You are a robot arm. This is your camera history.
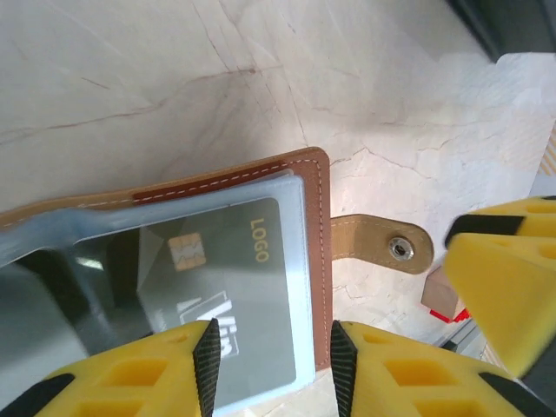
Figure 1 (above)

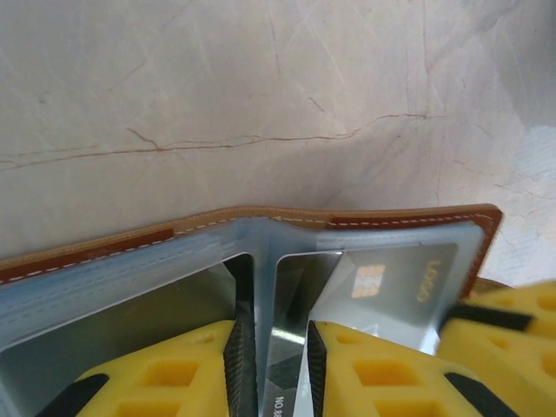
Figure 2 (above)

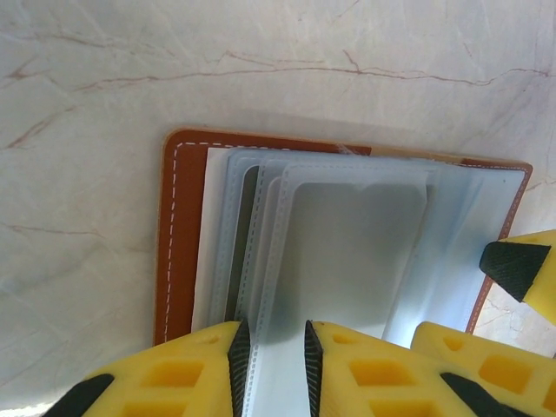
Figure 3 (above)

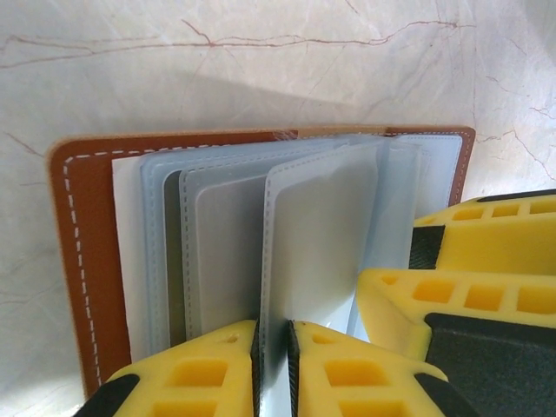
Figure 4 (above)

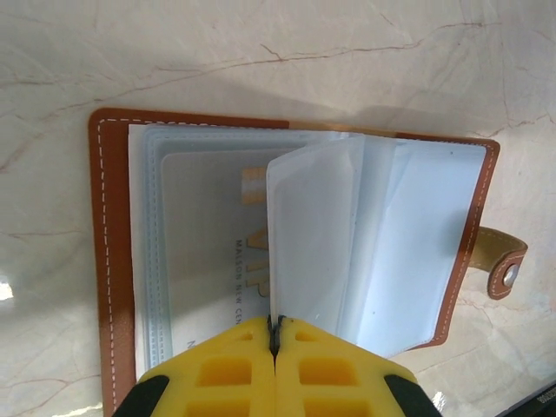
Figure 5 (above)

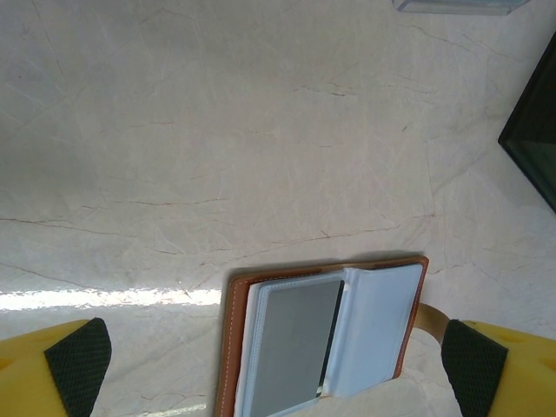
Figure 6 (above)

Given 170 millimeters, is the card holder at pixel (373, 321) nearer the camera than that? no
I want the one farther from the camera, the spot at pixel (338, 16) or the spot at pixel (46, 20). the spot at pixel (338, 16)
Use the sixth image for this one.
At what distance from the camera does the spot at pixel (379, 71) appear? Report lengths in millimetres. 186 millimeters
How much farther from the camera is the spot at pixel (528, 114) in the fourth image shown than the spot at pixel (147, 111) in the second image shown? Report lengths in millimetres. 109 millimeters
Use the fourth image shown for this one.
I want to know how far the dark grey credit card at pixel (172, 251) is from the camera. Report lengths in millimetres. 75 millimeters
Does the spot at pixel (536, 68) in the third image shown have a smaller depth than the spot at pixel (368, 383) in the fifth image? no
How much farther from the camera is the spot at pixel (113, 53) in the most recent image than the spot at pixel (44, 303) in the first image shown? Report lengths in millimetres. 37 millimeters
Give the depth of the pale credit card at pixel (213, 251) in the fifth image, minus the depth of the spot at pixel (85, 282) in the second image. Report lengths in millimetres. 37 millimeters
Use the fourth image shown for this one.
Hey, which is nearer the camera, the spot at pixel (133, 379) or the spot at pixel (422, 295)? the spot at pixel (133, 379)
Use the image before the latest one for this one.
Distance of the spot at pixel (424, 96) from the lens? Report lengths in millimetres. 138 millimeters
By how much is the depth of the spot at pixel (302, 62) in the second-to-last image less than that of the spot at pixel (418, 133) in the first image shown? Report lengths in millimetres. 102 millimeters
